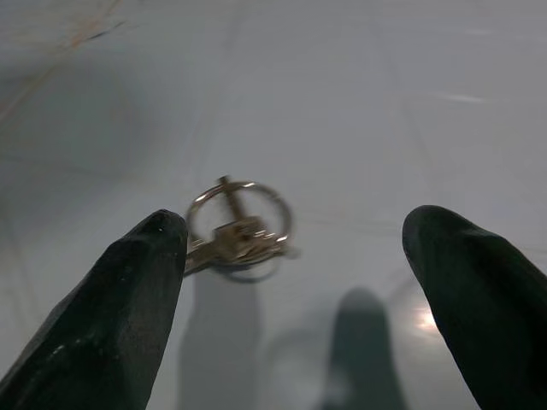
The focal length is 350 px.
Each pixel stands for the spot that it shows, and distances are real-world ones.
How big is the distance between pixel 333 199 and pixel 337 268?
3.4 centimetres

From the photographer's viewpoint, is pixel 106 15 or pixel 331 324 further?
pixel 106 15

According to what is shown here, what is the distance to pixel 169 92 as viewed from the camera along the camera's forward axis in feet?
0.65

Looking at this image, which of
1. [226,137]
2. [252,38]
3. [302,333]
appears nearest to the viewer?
[302,333]

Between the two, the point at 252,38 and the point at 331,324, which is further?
the point at 252,38

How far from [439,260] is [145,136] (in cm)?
14.4

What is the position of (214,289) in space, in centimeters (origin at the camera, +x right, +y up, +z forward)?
(-2.0, -3.0, 11.9)

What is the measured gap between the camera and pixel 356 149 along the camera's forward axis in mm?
173

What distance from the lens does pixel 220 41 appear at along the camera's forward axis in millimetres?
244

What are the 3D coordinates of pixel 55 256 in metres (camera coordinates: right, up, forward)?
(-0.078, -0.020, 0.126)

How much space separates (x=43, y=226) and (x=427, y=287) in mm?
137

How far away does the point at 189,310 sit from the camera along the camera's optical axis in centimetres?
11.4

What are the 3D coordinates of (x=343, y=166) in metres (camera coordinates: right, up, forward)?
(0.033, 0.016, 0.163)

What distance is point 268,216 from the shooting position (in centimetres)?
14.0

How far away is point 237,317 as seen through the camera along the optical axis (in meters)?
0.11

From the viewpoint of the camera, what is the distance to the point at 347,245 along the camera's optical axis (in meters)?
0.13

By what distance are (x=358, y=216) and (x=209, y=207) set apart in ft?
0.20

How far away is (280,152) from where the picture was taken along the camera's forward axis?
168mm

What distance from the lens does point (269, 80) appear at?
0.21 meters

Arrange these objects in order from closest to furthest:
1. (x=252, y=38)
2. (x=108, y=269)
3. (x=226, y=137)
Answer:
(x=108, y=269), (x=226, y=137), (x=252, y=38)

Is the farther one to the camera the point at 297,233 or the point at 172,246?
the point at 297,233

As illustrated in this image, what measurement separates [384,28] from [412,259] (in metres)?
0.23

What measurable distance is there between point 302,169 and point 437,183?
0.06 metres
